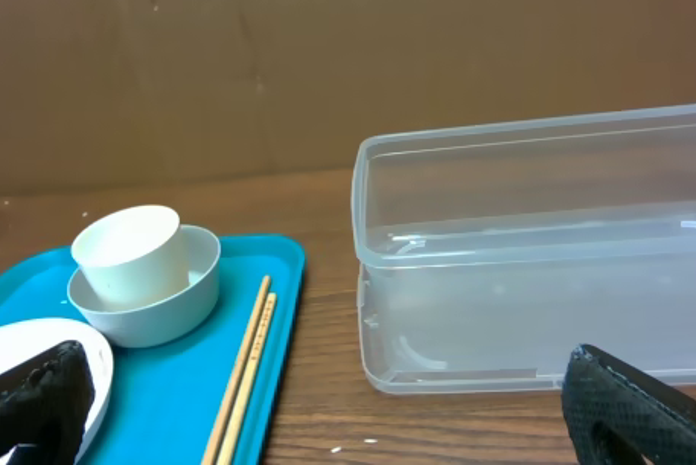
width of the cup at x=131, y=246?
Around 73 mm.
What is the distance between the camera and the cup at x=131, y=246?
Around 368 mm.
